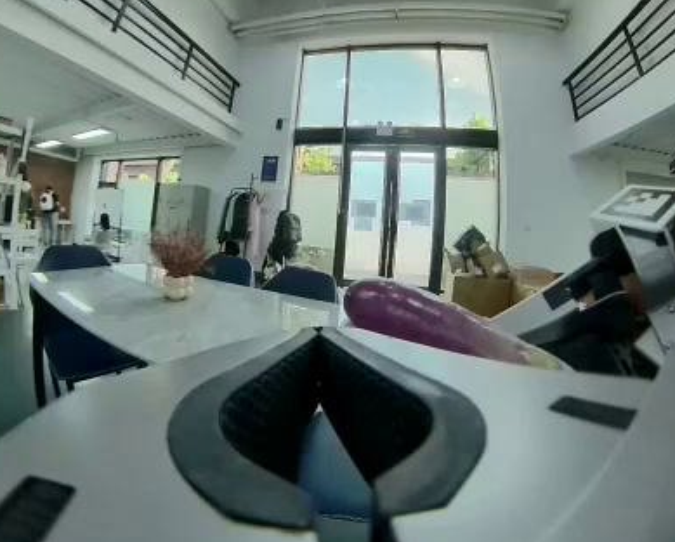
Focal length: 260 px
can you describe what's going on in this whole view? it's a bright, high-ceilinged room with tall glass doors at the back and railings up on both sides. a dark gripper is in the foreground over a pale surface, with a purple eggplant just beyond it. there's also a long table with dark blue chairs, a coat rack and some cardboard boxes further back.
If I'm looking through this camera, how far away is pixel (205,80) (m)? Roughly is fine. 3.2 m
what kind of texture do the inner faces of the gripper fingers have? a bumpy, grid-like texture
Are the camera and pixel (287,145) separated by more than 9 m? no
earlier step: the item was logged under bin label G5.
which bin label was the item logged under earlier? it was logged under bin label G5.
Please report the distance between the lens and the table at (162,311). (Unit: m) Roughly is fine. 0.7 m
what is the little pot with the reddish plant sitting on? it's sitting on the long, pale table with the chairs around it.
